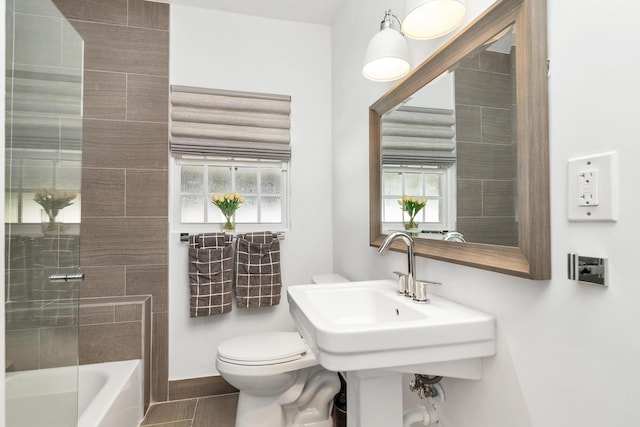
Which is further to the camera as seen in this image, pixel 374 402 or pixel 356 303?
pixel 356 303

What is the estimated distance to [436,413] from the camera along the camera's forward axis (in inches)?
46.6

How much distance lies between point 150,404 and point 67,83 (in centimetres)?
187

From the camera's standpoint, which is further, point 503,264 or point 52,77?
point 52,77

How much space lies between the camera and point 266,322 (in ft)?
7.62

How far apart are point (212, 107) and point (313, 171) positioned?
31.9 inches

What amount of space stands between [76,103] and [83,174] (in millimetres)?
961

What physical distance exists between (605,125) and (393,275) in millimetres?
1035

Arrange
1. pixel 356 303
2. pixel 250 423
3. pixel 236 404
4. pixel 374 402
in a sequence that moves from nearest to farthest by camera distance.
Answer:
pixel 374 402
pixel 356 303
pixel 250 423
pixel 236 404

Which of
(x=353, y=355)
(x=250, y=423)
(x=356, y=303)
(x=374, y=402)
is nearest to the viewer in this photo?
(x=353, y=355)

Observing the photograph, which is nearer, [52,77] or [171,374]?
[52,77]

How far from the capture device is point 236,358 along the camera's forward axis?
159 centimetres

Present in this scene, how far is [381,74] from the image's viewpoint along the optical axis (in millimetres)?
1422

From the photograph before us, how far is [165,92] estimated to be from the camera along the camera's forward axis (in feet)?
7.19

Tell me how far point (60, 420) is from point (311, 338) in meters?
0.92

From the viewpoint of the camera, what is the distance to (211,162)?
2305 mm

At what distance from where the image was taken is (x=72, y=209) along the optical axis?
1276 millimetres

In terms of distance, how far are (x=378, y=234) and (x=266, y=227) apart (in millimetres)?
976

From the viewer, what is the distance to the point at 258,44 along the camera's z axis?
236 cm

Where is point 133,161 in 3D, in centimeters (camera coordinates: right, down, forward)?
(-119, -33, 214)

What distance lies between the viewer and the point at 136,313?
6.66 feet

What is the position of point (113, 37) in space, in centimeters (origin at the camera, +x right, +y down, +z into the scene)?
(-132, -113, 214)

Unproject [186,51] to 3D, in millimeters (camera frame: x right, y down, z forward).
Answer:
(-892, -1083, 2234)
